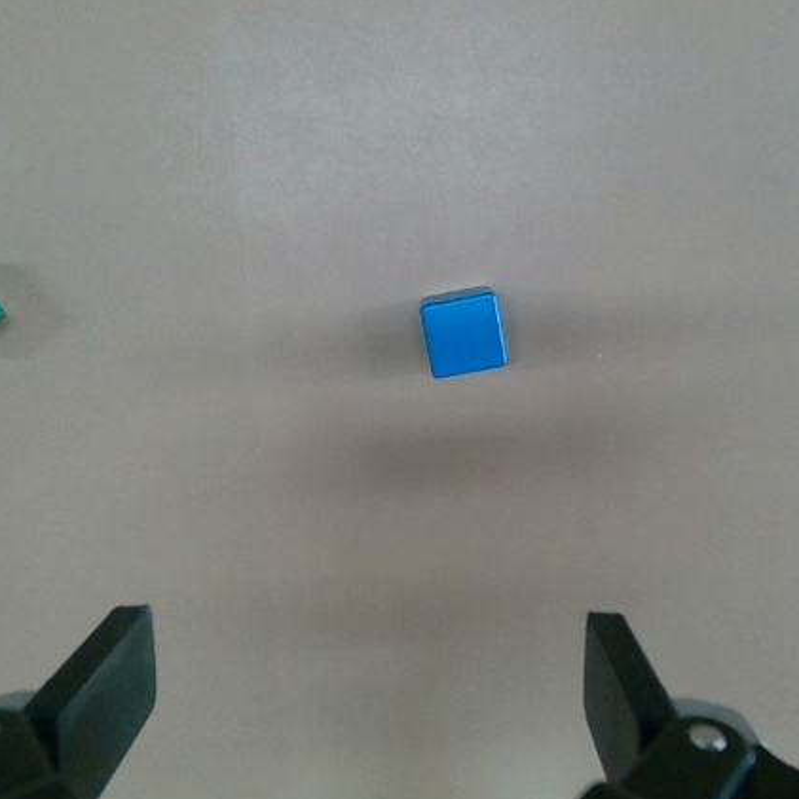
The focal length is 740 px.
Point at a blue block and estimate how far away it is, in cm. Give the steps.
Pixel: (464, 327)
Edges: (456, 291), (471, 373)
Size in pixels = √((471 − 456)² + (373 − 291)²) = 83 px
Real size ≈ 5.5 cm
Depth = focal length × real size ÷ size in pixels = 740 × 5.5 ÷ 83 = 49.0 cm
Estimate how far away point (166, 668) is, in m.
0.58
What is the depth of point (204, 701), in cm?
58.8
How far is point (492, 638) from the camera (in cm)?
57.4
